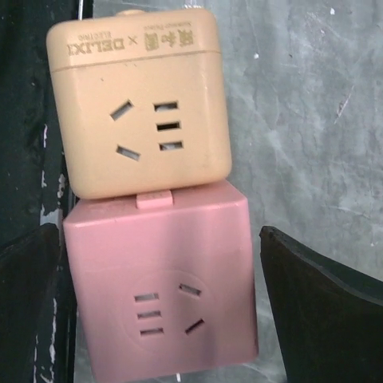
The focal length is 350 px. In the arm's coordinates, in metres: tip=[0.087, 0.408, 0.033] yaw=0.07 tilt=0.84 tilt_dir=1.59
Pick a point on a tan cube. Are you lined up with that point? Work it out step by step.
Tan cube: at (138, 104)
Spot straight below the gripper: (158, 233)
Error right in the image ~ -0.007 m
Error up in the image ~ 0.048 m
Image right, in the arm's axes = (cos(yaw), sin(yaw)) = (cos(0.07), sin(0.07)) = (0.998, 0.070)
Image up, in the arm's axes = (-sin(yaw), cos(yaw)) = (-0.070, 0.998)
Move = error right * image right + error up * image up = -0.007 * (0.998, 0.070) + 0.048 * (-0.070, 0.998) = (-0.010, 0.047) m
Target = tip + move = (0.087, 0.408) + (-0.010, 0.047) = (0.077, 0.455) m
Distance to move = sqrt((-0.010)**2 + 0.047**2) = 0.048 m
Lined up (within 0.02 m)? 0.048 >= 0.02, so no
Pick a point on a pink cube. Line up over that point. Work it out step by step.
Pink cube: at (162, 287)
Spot straight below the gripper: (158, 233)
Error right in the image ~ 0.001 m
Error up in the image ~ -0.011 m
Image right, in the arm's axes = (cos(yaw), sin(yaw)) = (cos(0.07), sin(0.07)) = (0.998, 0.070)
Image up, in the arm's axes = (-sin(yaw), cos(yaw)) = (-0.070, 0.998)
Move = error right * image right + error up * image up = 0.001 * (0.998, 0.070) + (-0.011) * (-0.070, 0.998) = (0.002, -0.011) m
Target = tip + move = (0.087, 0.408) + (0.002, -0.011) = (0.089, 0.397) m
Distance to move = sqrt(0.002**2 + (-0.011)**2) = 0.011 m
Lined up before moving (within 0.02 m)? 0.011 < 0.02, so yes
